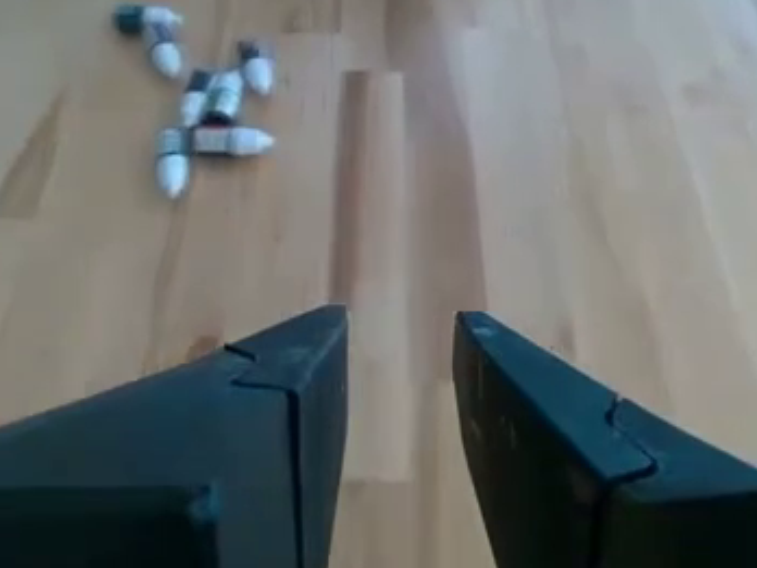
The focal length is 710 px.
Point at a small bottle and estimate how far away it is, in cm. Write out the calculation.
Position in the image: (220, 140)
Opposite edges: (192, 141), (272, 141)
Apparent span = 272 - 192 = 80 px
True span ≈ 5.0 cm
Depth = focal length * true span / apparent span = 710 * 5.0 / 80 = 44.4 cm
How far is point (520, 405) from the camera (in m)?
0.076
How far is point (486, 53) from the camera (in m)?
0.501
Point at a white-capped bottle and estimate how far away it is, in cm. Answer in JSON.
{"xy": [257, 66], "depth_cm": 47.8}
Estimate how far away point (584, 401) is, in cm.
7.4
